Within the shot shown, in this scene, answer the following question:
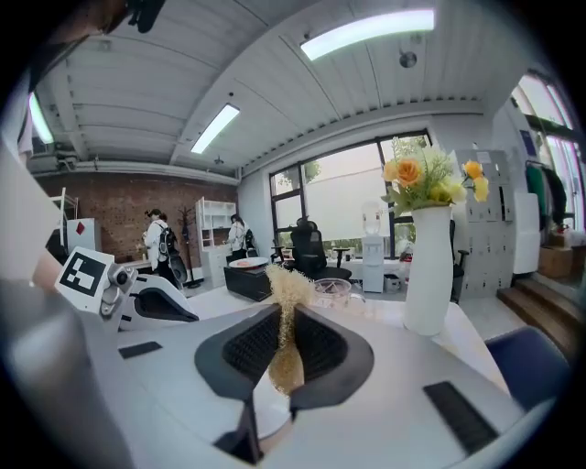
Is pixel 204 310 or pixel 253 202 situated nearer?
pixel 204 310

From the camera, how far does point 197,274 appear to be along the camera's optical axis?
268.5cm

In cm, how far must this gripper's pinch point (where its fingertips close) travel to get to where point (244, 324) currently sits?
3.7

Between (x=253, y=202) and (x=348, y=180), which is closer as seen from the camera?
(x=348, y=180)

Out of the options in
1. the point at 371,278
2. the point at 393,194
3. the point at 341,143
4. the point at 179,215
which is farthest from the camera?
the point at 179,215

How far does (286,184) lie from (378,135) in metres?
2.193

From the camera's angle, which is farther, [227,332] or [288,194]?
[288,194]

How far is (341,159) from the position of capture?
242.7 centimetres

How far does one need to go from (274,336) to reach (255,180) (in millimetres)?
3688

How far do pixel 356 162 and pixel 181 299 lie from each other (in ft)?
9.698

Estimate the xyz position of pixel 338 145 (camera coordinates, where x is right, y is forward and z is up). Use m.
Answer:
(0.931, 2.285, 1.747)

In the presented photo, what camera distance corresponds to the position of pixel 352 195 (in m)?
2.388

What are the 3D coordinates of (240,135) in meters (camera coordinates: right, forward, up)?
(-0.885, 2.085, 1.824)

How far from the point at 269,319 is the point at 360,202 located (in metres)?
2.671

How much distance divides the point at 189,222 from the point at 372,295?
12.185ft

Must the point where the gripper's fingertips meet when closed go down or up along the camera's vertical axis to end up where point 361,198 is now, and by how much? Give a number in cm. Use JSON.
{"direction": "up", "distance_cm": 75.0}

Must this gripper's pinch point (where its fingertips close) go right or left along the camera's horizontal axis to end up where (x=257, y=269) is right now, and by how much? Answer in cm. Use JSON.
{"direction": "left", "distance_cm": 9.9}

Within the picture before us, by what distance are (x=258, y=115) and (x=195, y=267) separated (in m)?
3.164

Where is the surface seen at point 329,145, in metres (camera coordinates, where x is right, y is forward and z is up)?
(0.746, 2.283, 1.725)

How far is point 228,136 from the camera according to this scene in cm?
202.8

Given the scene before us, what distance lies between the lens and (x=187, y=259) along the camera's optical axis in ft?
8.379

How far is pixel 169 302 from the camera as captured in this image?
0.153 meters

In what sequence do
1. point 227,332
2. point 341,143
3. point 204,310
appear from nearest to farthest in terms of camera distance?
point 227,332 → point 204,310 → point 341,143

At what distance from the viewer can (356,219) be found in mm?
2381

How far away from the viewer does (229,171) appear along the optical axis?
340.5 cm

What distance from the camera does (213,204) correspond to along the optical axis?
305.7cm

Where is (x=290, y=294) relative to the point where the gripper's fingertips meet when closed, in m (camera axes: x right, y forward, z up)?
(0.008, 0.008, 0.003)
